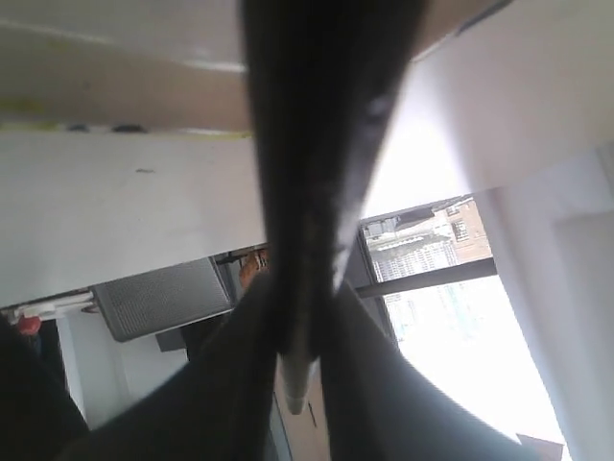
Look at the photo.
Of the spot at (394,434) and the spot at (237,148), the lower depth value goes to the spot at (394,434).
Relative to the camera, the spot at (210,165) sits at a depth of 18.7 cm.
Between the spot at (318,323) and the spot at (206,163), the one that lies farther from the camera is the spot at (206,163).
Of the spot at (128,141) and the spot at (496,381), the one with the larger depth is the spot at (496,381).
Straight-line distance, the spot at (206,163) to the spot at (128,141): 4.1 cm.
